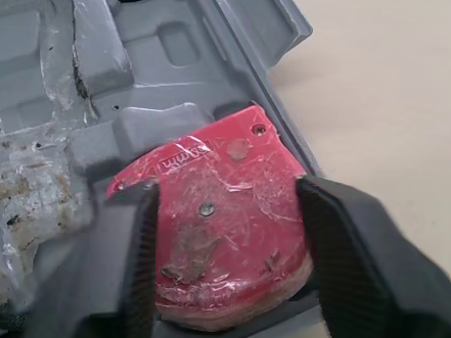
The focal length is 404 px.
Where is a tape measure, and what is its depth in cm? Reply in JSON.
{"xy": [220, 247], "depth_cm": 10.9}
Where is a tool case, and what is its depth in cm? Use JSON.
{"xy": [15, 39], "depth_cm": 17.4}
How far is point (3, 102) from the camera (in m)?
0.158
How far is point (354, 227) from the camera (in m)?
0.069
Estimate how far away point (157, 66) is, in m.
0.165
